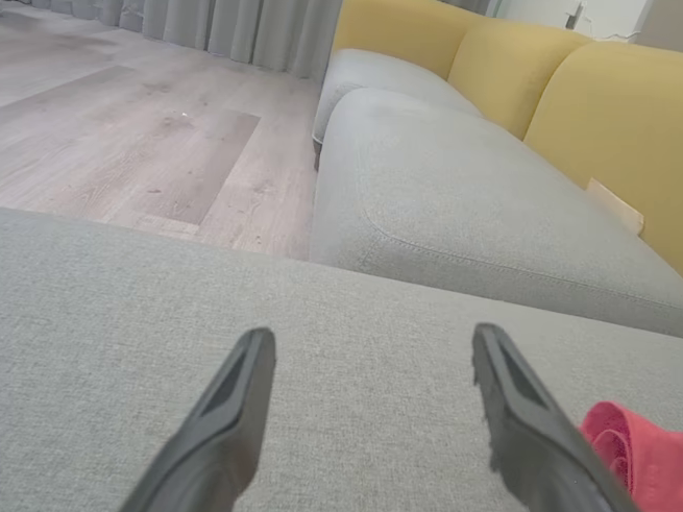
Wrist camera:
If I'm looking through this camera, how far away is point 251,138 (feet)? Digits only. 6.7
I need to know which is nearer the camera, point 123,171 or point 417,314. point 417,314
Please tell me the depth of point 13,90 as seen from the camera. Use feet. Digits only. 5.9
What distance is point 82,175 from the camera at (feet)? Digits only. 4.4
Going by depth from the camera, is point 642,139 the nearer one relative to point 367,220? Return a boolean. False
